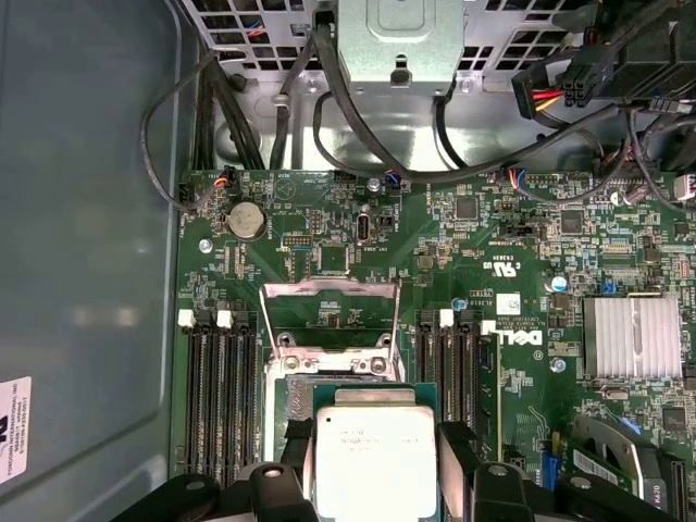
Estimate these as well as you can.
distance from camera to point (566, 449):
20.9 centimeters.
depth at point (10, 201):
12.1 centimeters.
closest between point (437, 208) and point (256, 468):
Point (256, 468).
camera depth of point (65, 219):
14.9 centimeters.
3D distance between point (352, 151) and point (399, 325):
10.7 centimeters.
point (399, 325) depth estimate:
23.6 centimeters.
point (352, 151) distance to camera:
25.8 centimeters.
